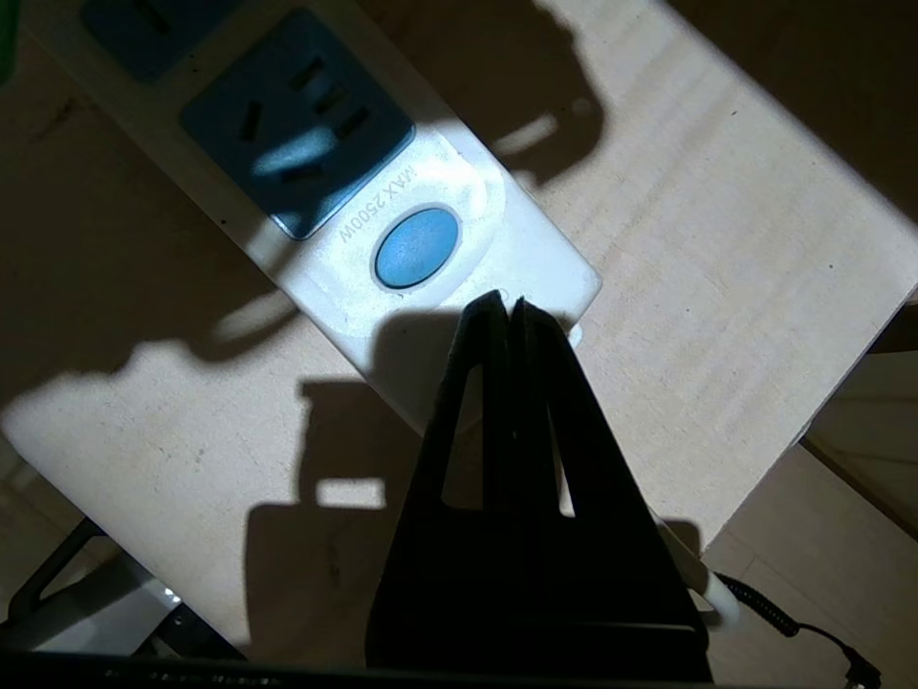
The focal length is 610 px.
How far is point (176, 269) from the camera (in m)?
0.16
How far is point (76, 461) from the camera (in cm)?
16.8
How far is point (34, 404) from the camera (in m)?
0.17
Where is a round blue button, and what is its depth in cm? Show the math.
Location: (417, 246)
Edge pixels: (381, 283), (451, 212)
Size in pixels = √((451 - 381)² + (283 - 212)²) = 100 px
Real size ≈ 2.3 cm
Depth = focal length × real size / size in pixels = 610 × 2.3 / 100 = 14.0 cm
